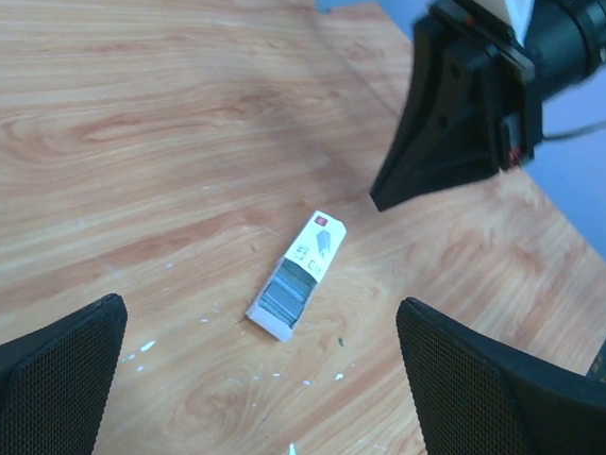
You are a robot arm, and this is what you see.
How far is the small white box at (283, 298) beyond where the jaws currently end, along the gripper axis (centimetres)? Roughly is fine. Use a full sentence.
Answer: The axial distance from the jaws to the small white box at (283, 298) is 8 cm.
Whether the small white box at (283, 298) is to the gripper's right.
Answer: yes
